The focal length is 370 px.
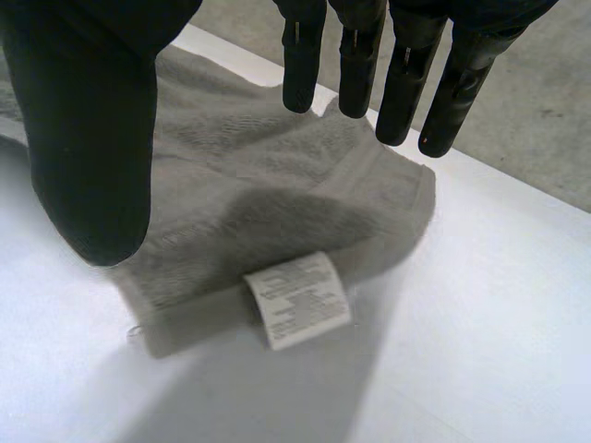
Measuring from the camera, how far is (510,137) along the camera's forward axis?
58.2 centimetres

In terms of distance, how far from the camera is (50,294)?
153mm

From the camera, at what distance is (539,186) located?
58.9cm

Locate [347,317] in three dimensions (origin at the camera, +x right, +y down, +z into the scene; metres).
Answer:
(0.030, 0.054, 0.199)

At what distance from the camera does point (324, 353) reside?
177 mm

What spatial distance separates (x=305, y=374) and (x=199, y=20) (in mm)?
785

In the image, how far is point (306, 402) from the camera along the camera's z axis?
0.154 metres

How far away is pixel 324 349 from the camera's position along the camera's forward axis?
0.180 meters

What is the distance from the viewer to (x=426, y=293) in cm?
24.4

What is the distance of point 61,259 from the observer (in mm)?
169

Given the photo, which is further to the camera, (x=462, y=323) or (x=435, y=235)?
(x=435, y=235)

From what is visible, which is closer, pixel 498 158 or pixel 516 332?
pixel 516 332

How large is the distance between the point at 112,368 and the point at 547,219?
20.61 inches

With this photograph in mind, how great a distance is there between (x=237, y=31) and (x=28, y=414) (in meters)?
0.746

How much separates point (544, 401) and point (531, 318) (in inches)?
2.95

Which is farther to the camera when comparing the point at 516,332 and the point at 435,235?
the point at 435,235

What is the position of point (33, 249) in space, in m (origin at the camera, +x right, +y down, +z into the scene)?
(-0.121, 0.015, 0.168)
